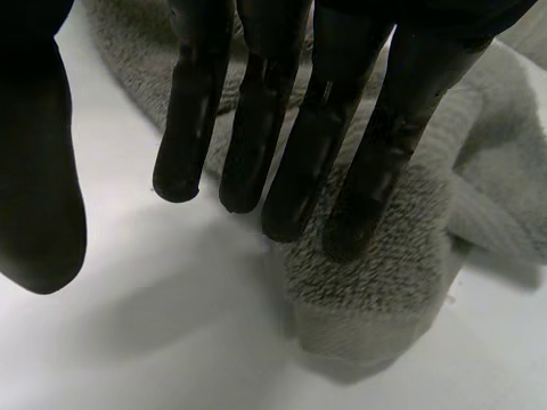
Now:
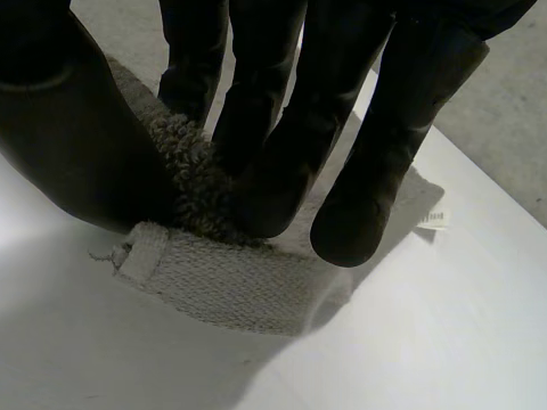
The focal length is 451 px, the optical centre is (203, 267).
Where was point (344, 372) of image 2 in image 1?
out of view
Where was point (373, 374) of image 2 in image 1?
out of view
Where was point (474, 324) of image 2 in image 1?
out of view
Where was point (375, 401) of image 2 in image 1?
out of view
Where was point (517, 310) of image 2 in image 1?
out of view
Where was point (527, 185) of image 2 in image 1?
out of view
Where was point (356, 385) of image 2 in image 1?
out of view
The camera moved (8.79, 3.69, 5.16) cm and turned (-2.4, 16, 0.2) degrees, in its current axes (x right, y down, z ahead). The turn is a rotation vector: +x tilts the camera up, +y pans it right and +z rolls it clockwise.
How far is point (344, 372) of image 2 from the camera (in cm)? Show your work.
Same point in image 1: out of view, so can't triangulate
Estimated depth ≈ 20.0 cm
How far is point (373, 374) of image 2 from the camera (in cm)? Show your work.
Same point in image 1: out of view, so can't triangulate
Estimated depth ≈ 20.9 cm
